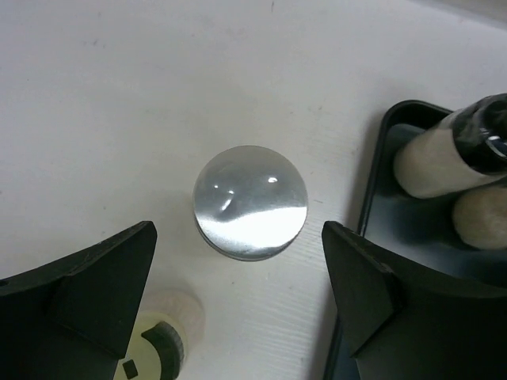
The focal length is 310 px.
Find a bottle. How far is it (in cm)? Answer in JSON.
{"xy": [460, 154], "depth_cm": 23.2}
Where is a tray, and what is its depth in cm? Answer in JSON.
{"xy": [391, 214], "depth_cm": 31.1}
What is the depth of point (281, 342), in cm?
28.0
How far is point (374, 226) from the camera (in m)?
0.31
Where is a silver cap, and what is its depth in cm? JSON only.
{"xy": [250, 197], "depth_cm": 15.3}
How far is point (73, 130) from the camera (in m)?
0.30
